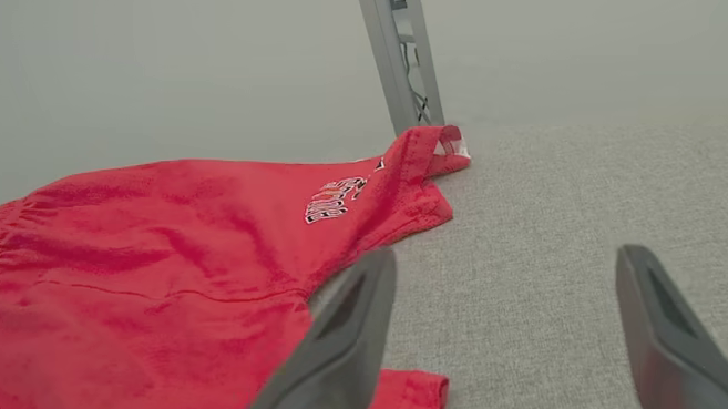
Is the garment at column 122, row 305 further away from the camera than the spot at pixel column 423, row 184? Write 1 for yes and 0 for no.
0
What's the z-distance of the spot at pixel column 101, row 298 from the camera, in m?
about 0.30 metres
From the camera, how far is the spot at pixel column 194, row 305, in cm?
about 27 centimetres
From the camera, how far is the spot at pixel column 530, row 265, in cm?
about 25 centimetres
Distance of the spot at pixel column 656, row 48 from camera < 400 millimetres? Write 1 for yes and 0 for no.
0
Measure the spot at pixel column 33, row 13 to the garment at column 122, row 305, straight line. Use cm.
about 58 centimetres
